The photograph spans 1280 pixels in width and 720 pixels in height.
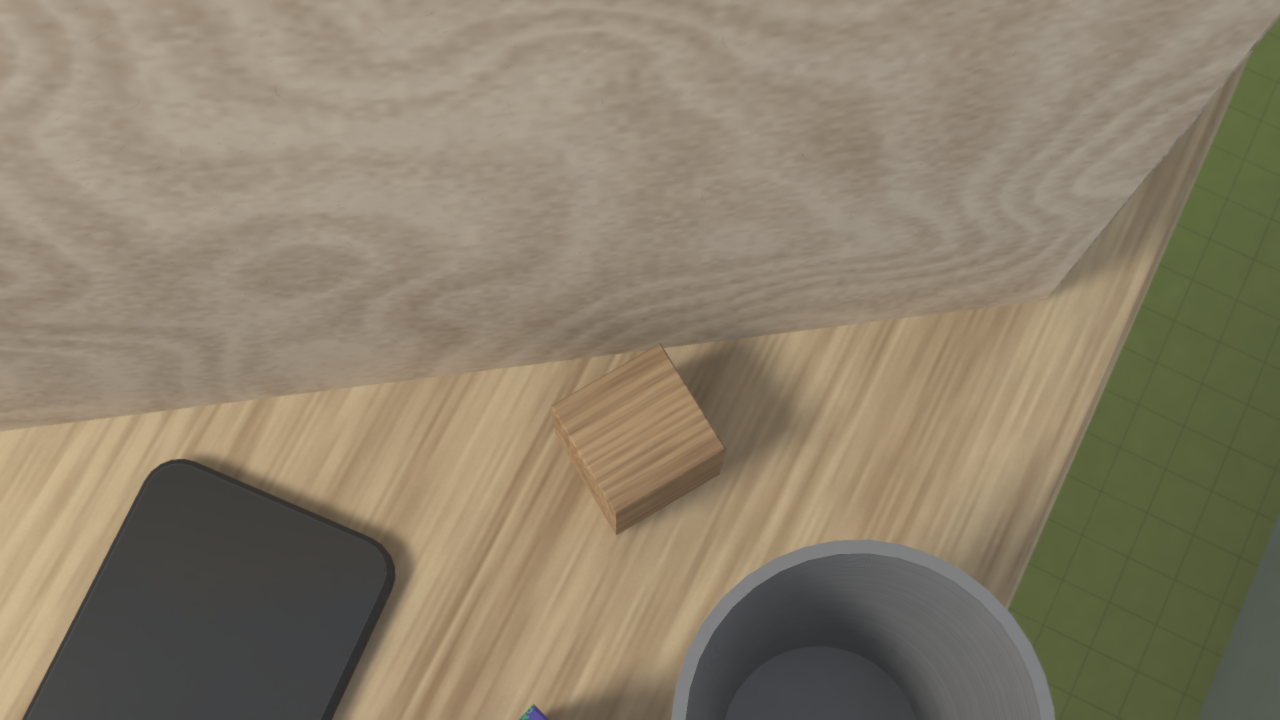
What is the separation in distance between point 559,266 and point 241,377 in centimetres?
10.3

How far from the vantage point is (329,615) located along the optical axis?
0.439 metres

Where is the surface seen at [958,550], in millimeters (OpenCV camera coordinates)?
(85, 51, 454)

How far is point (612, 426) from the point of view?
0.428 m

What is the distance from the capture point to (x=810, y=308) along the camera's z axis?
0.449m

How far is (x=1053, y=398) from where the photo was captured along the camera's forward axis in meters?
0.465

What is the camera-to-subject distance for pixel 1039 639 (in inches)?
45.09

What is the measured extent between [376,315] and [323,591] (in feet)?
0.267

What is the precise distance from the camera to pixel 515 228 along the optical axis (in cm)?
36.0

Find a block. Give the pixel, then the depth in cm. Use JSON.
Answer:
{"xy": [638, 438], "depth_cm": 42.8}

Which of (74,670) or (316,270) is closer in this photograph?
(316,270)

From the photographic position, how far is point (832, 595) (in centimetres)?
39.9

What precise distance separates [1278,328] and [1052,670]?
11.65 inches

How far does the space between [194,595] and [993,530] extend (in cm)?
21.0

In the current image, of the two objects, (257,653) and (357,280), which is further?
(257,653)

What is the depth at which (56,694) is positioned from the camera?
1.421ft

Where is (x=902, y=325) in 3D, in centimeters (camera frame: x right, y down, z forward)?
(7.2, -0.9, 47.0)

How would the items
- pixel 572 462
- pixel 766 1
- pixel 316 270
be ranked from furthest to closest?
pixel 572 462 > pixel 316 270 > pixel 766 1
